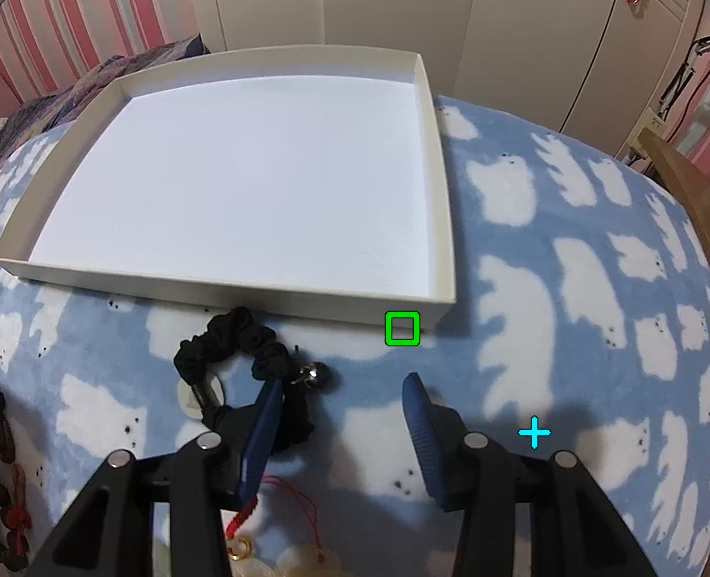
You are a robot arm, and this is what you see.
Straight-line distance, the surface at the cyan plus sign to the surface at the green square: 89 mm.
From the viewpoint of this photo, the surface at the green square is 151 mm away.
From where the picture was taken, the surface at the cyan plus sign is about 128 mm away.
